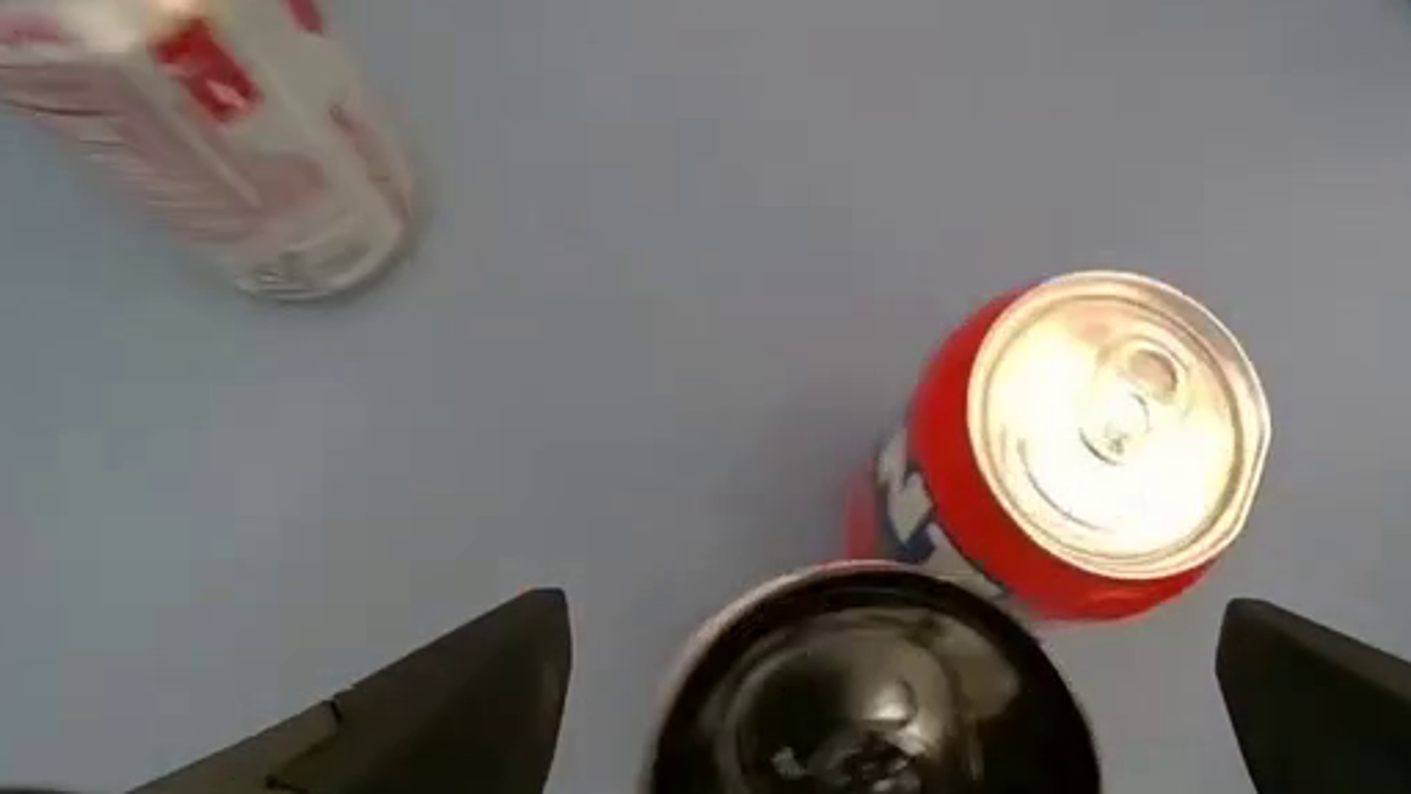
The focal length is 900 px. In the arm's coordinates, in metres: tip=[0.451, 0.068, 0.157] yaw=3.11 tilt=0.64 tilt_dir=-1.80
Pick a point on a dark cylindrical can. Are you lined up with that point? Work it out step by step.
Dark cylindrical can: at (869, 767)
Spot straight below the gripper: (903, 641)
Error right in the picture ≈ -0.005 m
Error up in the picture ≈ -0.014 m
Picture right, in the arm's axes = (cos(yaw), sin(yaw)) = (cos(3.11), sin(3.11)) = (-1.000, 0.032)
Picture up, in the arm's axes = (-sin(yaw), cos(yaw)) = (-0.032, -1.000)
Move = error right × picture right + error up × picture up = -0.005 × (-1.000, 0.032) + (-0.014) × (-0.032, -1.000) = (0.005, 0.014) m
Target = tip + move = (0.451, 0.068) + (0.005, 0.014) = (0.456, 0.082) m
Length of the move = √(0.005² + 0.014²) = 0.015 m
Lined up (within 0.02 m)? 0.015 < 0.02, so yes
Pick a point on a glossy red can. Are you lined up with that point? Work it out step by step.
Glossy red can: at (1084, 456)
Spot straight below the gripper: (903, 641)
Error right in the picture ≈ 0.039 m
Error up in the picture ≈ 0.035 m
Picture right, in the arm's axes = (cos(yaw), sin(yaw)) = (cos(3.11), sin(3.11)) = (-1.000, 0.032)
Picture up, in the arm's axes = (-sin(yaw), cos(yaw)) = (-0.032, -1.000)
Move = error right × picture right + error up × picture up = 0.039 × (-1.000, 0.032) + 0.035 × (-0.032, -1.000) = (-0.040, -0.034) m
Target = tip + move = (0.451, 0.068) + (-0.040, -0.034) = (0.411, 0.034) m
Length of the move = √((-0.040)² + (-0.034)²) = 0.052 m
Lined up (within 0.02 m)? 0.052 ≥ 0.02, so no
